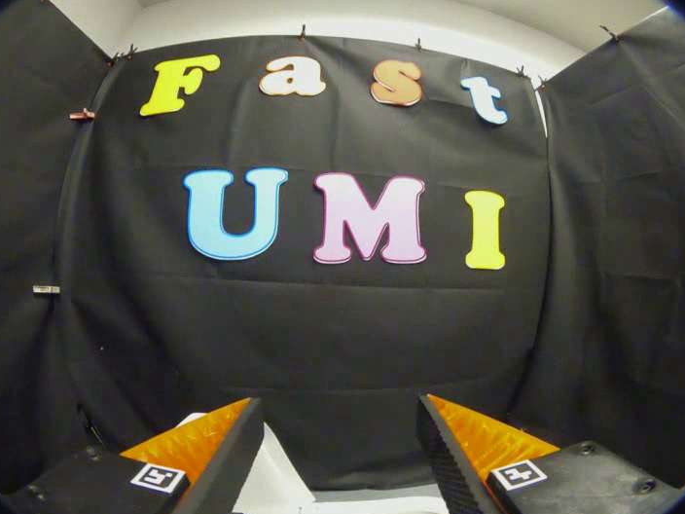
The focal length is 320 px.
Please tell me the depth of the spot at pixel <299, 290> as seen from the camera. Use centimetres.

Maybe 90.7cm.

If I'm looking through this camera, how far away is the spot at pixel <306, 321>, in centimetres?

The camera is 90.5cm from the spot at pixel <306, 321>.

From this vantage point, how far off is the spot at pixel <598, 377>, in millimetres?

It's roughly 758mm from the lens.

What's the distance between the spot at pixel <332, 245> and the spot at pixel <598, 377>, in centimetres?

~106.9cm

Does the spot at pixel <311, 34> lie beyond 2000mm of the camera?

No.

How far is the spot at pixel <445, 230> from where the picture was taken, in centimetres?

Roughly 101.2cm from the viewpoint.

